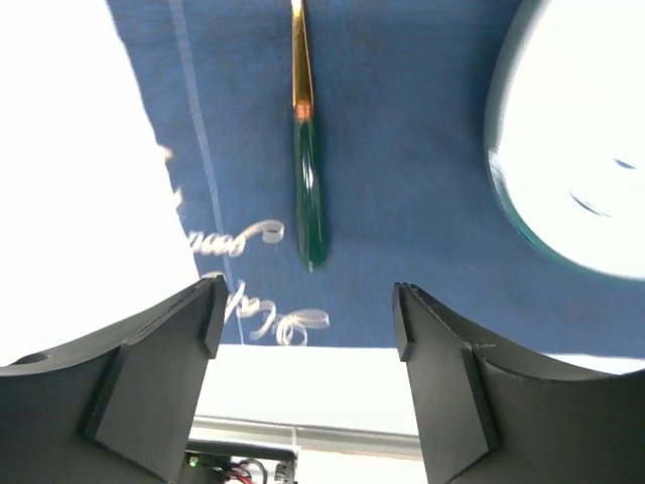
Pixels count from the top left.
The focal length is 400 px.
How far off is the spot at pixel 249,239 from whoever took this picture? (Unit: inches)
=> about 8.3 in
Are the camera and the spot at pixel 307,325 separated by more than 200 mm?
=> yes
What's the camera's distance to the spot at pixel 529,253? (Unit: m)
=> about 0.200 m
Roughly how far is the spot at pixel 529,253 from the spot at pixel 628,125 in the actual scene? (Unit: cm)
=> about 7.1 cm
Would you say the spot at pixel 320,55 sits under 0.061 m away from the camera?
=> no
